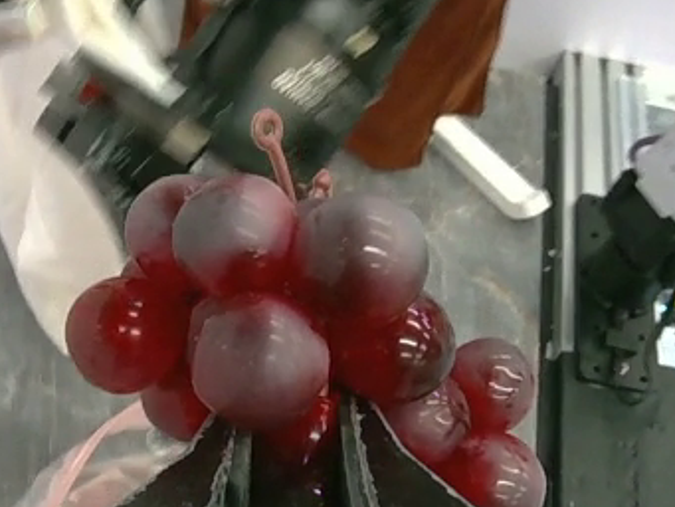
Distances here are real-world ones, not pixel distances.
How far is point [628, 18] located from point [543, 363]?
40.8 centimeters or so.
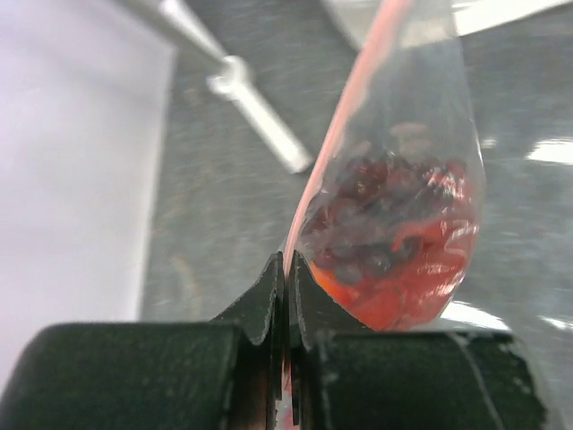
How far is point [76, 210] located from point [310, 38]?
40.9 centimeters or so.
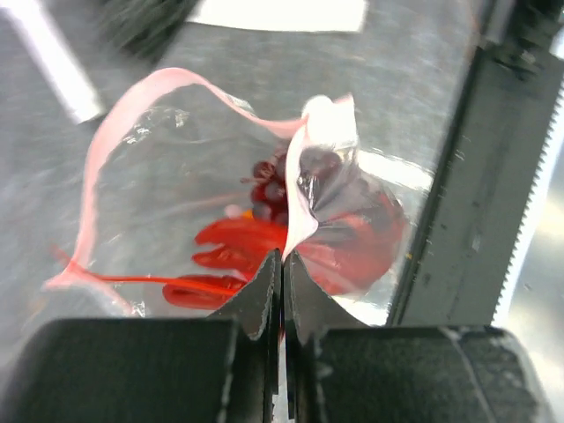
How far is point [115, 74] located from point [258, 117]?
19.3 centimeters or so.
